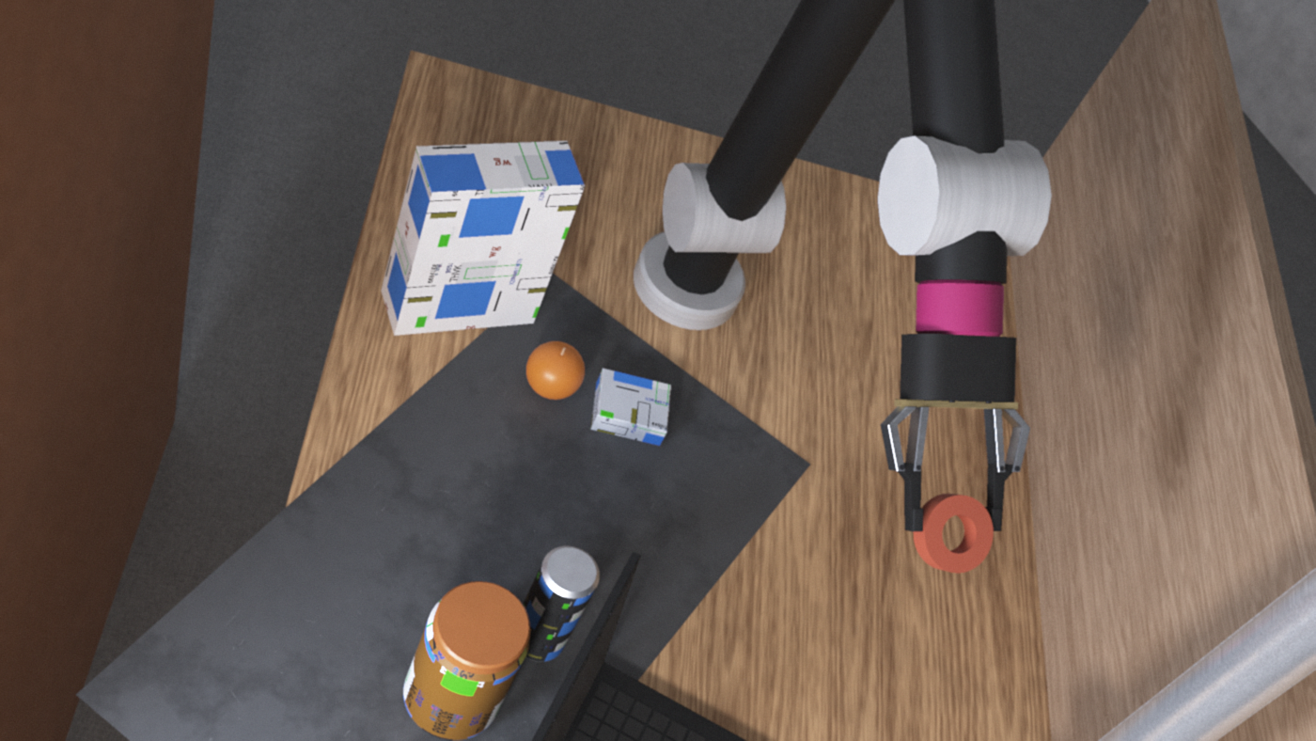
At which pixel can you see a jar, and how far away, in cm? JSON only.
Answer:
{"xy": [466, 660], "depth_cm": 129.8}

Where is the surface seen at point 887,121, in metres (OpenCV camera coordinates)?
(0.528, -0.571, 3.602)

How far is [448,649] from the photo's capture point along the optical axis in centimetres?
130.0

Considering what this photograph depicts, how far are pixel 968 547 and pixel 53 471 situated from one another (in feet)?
3.08

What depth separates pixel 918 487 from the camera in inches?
50.13

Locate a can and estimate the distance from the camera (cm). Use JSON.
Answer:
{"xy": [558, 600], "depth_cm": 138.6}

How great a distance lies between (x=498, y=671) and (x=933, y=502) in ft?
1.27

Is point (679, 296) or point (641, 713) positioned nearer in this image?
point (641, 713)

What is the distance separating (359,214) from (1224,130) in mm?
1812

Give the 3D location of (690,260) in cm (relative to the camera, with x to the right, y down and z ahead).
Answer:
(3.6, -12.2, 173.7)

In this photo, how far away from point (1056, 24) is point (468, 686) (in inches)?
125.17

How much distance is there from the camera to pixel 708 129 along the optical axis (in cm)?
340.7

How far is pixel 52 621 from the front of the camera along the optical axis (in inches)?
72.95

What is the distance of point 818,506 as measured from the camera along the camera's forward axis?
66.52 inches

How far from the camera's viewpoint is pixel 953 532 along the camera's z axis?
172.3 cm

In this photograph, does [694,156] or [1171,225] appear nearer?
[1171,225]

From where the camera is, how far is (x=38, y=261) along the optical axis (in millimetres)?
1311

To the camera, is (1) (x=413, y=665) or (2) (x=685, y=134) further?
(2) (x=685, y=134)

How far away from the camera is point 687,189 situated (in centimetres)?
167.4
